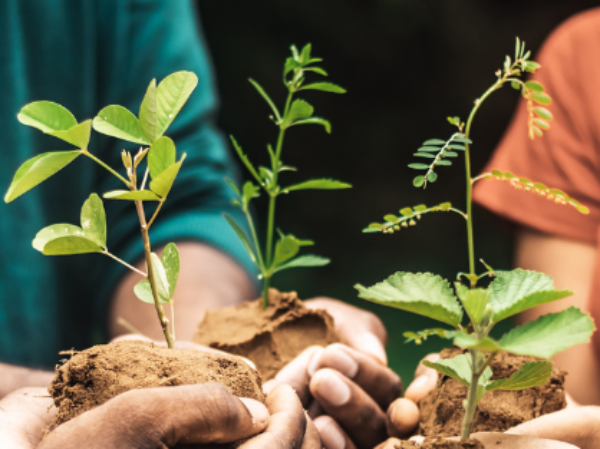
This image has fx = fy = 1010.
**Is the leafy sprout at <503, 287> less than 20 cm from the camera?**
no

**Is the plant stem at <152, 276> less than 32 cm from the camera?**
no

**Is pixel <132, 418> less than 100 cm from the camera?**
yes

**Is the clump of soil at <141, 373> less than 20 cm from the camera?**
no

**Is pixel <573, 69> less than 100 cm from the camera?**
yes

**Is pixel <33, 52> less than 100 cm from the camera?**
yes

